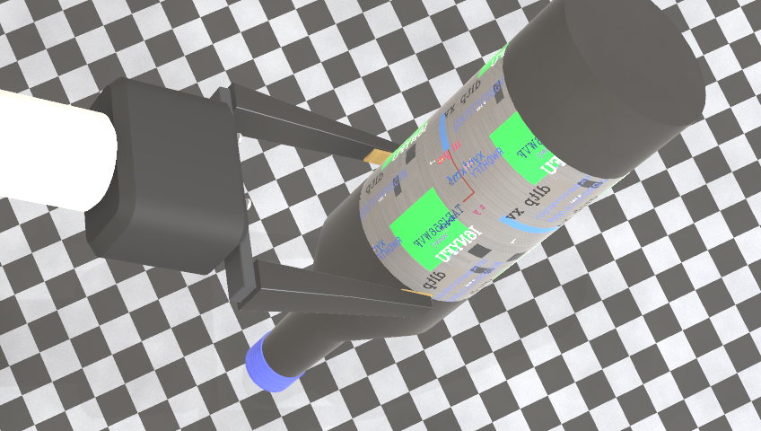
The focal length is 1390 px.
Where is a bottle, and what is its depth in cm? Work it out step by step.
Pixel: (498, 170)
Edge pixels: (411, 135), (512, 264)
Apparent size = sqrt((512 - 411)**2 + (264 - 135)**2) = 164 px
True size ~ 7.4 cm
Depth = focal length * true size / apparent size = 1390 * 7.4 / 164 = 62.7 cm
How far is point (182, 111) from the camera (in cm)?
58.5
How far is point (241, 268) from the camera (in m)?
0.579
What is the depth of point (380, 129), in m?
0.815
